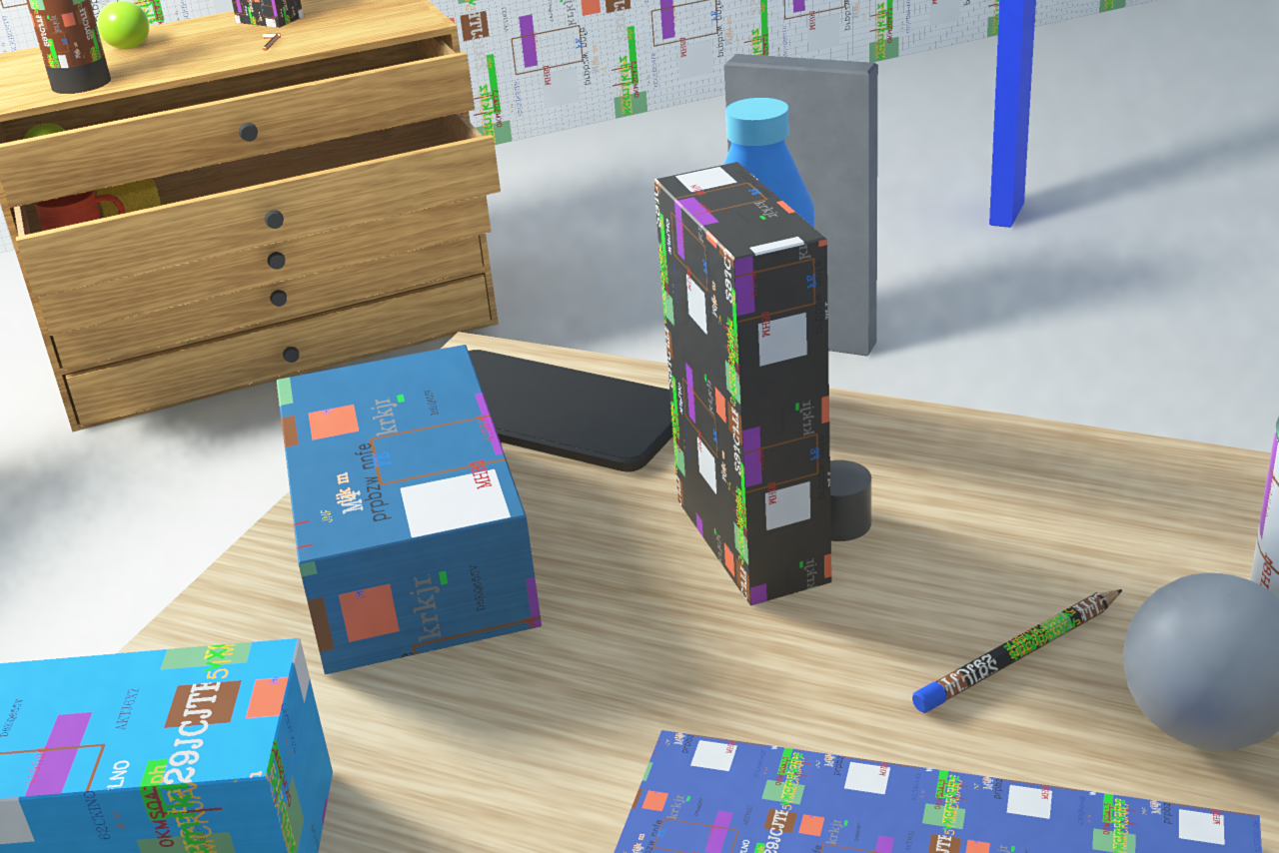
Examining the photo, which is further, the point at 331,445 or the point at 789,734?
the point at 331,445

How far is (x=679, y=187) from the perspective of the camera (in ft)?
2.181

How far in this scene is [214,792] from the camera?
52.4cm

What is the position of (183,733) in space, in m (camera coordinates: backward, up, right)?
(-0.543, -0.108, -0.160)

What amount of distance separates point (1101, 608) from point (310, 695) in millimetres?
332

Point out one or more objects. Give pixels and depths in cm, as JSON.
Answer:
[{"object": "ball", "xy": [1207, 660], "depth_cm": 55.9}, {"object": "phone", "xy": [574, 412], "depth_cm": 83.1}]

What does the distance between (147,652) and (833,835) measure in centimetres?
26.4

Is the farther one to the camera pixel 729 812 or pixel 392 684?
pixel 392 684

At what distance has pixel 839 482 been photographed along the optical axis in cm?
72.3

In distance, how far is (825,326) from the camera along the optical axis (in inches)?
24.86

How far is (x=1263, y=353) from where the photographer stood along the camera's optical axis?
8.059ft

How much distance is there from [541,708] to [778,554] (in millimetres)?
125

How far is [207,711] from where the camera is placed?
0.552 m

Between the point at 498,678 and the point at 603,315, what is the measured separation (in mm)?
2098

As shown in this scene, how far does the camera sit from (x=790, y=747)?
2.016ft

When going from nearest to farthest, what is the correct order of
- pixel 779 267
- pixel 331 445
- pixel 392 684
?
1. pixel 779 267
2. pixel 392 684
3. pixel 331 445

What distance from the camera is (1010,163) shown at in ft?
9.338

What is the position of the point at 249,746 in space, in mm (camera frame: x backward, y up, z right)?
(-535, -110, -135)
